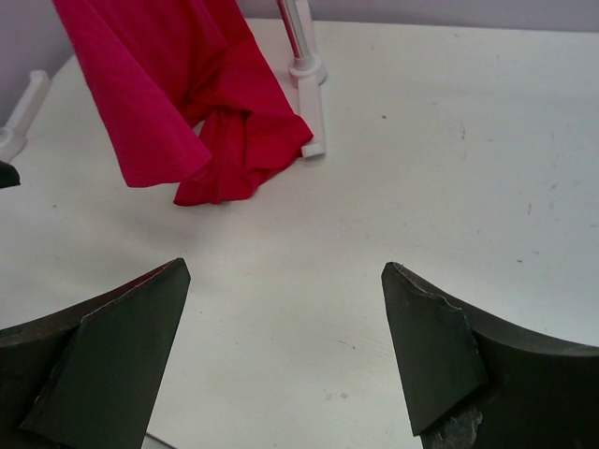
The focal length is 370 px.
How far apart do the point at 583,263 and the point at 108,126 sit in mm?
492

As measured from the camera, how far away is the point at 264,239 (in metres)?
0.471

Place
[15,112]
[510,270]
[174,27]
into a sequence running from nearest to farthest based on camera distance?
1. [510,270]
2. [174,27]
3. [15,112]

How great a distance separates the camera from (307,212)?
0.478 m

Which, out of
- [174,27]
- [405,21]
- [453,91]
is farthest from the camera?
[405,21]

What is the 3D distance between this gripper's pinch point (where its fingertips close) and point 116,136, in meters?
0.267

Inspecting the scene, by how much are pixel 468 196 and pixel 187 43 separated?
43.7 cm

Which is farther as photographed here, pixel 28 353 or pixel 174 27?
pixel 174 27

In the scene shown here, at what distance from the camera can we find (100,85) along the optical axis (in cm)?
30.7

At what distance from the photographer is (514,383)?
6.3 centimetres

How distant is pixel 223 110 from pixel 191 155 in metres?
0.212

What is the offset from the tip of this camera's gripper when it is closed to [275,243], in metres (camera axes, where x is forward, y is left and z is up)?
(0.315, 0.024, -0.001)

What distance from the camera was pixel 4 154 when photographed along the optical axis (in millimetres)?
651

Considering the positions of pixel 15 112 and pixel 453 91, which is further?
pixel 15 112

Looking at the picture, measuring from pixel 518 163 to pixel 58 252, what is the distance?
63.9cm

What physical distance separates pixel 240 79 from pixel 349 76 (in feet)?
0.573

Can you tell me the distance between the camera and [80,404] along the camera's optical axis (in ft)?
0.256

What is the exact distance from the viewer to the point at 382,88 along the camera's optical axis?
1.835 feet

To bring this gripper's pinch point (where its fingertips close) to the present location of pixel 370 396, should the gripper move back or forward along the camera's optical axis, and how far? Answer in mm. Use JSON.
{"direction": "forward", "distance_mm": 208}

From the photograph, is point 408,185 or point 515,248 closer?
point 515,248

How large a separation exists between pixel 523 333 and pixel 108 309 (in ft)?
0.327

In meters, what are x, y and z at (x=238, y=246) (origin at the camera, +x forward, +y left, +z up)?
(0.473, 0.079, -0.021)

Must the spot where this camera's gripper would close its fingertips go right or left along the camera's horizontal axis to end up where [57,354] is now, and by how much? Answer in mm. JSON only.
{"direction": "left", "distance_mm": 40}

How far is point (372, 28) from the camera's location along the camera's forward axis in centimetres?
63.6

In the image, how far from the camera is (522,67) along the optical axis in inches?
20.60

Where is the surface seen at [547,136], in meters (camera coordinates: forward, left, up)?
(0.461, -0.315, 0.120)

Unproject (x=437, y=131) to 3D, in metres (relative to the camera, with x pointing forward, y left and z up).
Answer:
(0.499, -0.188, 0.135)
